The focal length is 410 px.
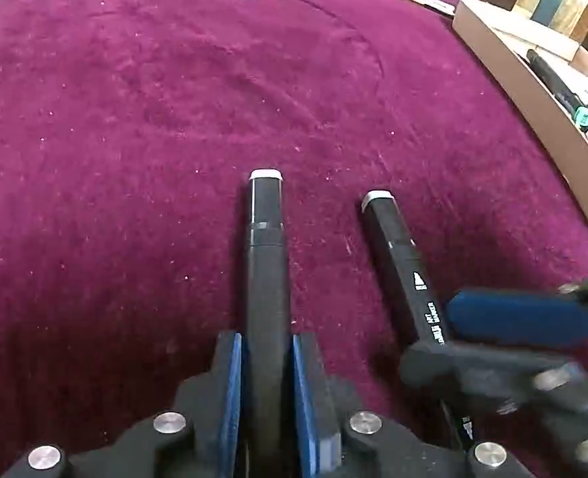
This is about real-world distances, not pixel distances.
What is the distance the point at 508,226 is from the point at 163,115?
0.187 meters

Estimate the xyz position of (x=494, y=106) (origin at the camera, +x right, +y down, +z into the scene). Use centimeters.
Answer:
(16.1, -10.4, 28.8)

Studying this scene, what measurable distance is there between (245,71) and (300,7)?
132 mm

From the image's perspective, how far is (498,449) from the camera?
0.222 feet

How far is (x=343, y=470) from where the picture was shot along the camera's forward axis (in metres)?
0.070

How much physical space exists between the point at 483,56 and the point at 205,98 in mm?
281

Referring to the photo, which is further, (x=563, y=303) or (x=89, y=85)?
(x=89, y=85)

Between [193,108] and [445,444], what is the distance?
0.181 metres

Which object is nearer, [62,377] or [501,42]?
[62,377]

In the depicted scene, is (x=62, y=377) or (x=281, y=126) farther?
(x=281, y=126)

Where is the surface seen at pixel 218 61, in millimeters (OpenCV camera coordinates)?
(-43, -104, 224)

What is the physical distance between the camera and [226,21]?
260 millimetres

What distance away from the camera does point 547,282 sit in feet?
0.610

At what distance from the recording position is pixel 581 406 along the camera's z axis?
71mm

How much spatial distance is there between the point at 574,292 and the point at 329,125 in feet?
0.472

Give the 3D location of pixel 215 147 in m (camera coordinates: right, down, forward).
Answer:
(-0.035, -0.041, 0.180)

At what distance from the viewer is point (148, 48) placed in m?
0.218

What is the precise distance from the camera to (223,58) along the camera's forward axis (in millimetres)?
227

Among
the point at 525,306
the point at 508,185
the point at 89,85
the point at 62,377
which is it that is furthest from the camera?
the point at 508,185

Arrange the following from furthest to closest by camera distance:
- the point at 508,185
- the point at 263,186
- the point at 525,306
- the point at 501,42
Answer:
the point at 501,42
the point at 508,185
the point at 263,186
the point at 525,306

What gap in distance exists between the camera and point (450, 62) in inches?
12.41

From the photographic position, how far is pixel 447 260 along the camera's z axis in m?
0.175

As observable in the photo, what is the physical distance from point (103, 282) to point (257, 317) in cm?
5.5
